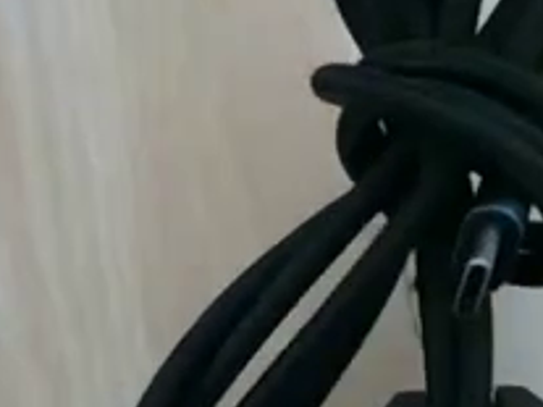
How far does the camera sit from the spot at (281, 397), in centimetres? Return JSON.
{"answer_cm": 10.6}
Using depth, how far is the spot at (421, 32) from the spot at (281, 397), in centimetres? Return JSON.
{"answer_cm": 4.8}
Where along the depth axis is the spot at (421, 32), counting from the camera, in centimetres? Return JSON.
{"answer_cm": 10.3}
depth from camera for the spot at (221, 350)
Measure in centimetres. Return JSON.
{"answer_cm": 10.8}
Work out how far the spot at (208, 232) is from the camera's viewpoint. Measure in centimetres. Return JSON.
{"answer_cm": 16.4}
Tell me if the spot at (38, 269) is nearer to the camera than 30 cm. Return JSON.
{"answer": true}
